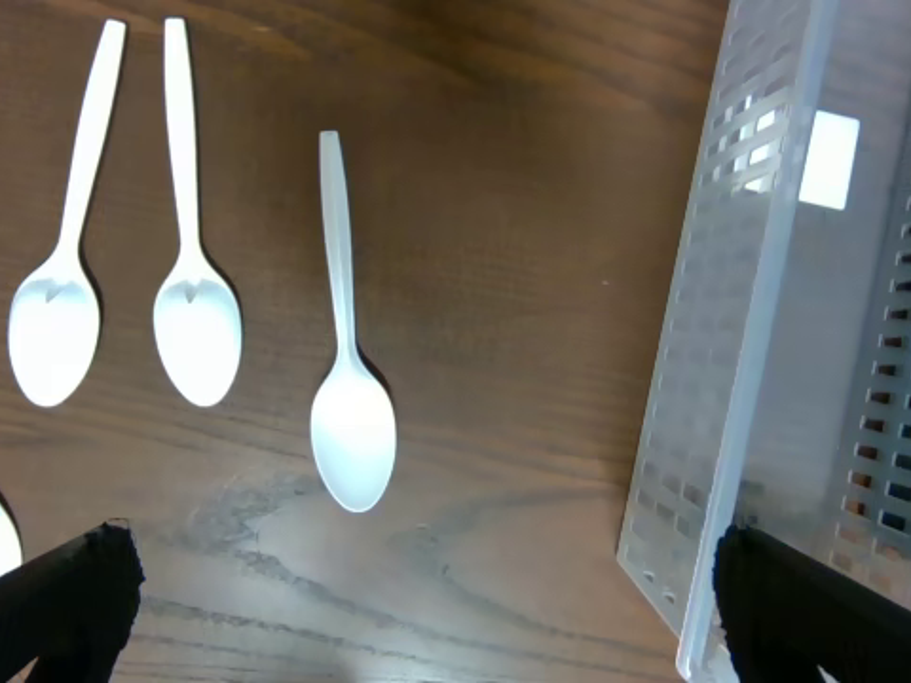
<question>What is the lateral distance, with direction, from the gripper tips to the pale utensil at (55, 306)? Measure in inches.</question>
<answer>Best guess: 6.2in to the left.</answer>
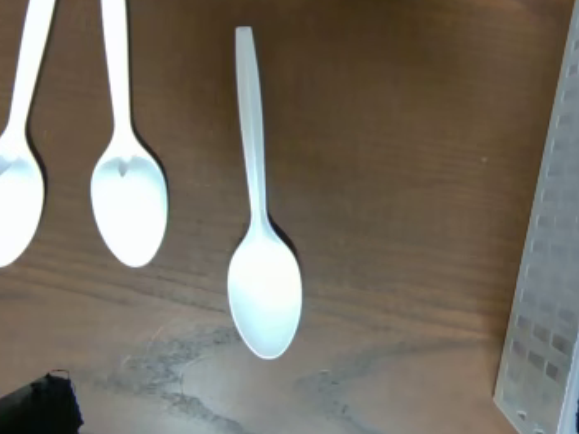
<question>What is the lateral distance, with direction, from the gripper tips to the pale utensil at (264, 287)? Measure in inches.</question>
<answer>Best guess: 1.2in to the left.</answer>
